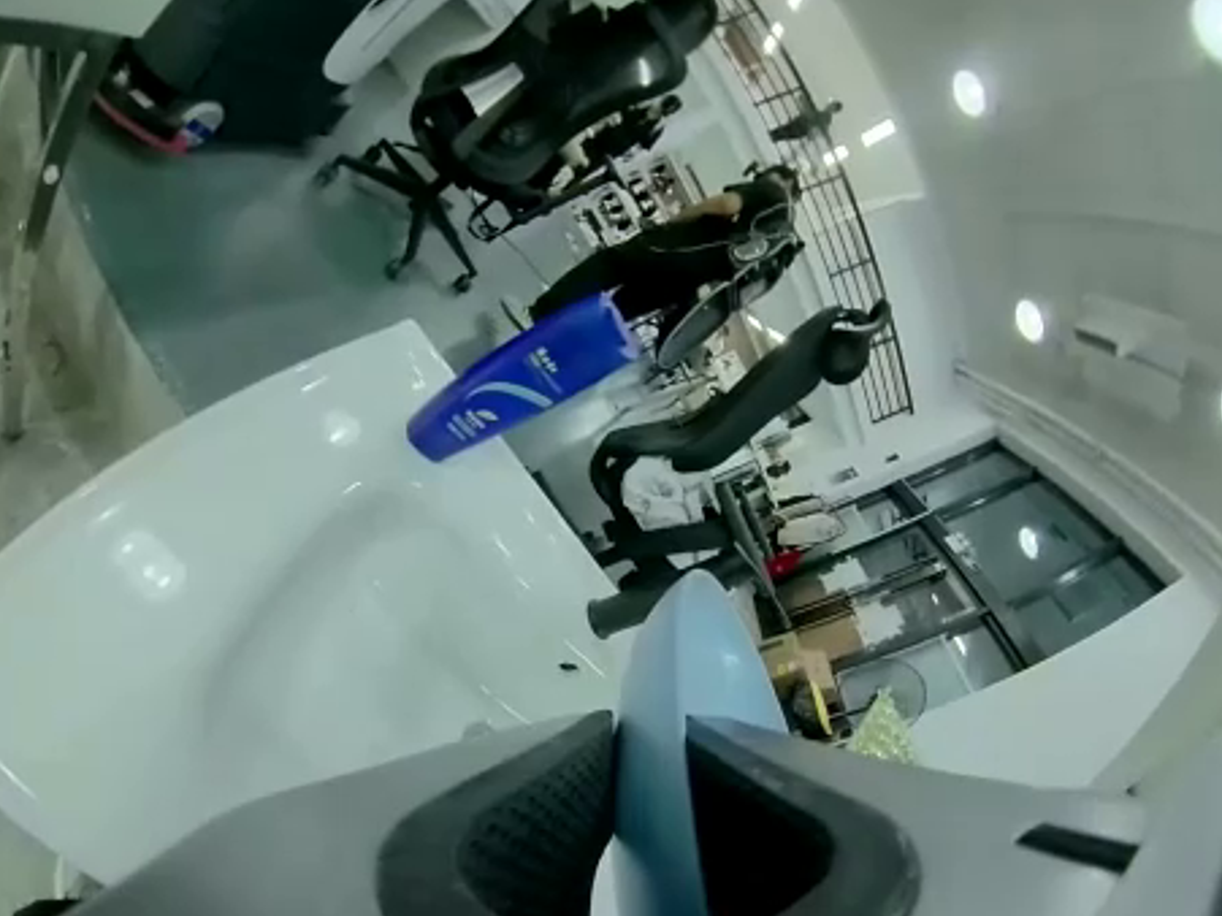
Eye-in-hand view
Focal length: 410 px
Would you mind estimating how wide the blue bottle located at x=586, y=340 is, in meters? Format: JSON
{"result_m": 0.049}
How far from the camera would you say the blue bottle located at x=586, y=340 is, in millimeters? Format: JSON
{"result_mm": 242}
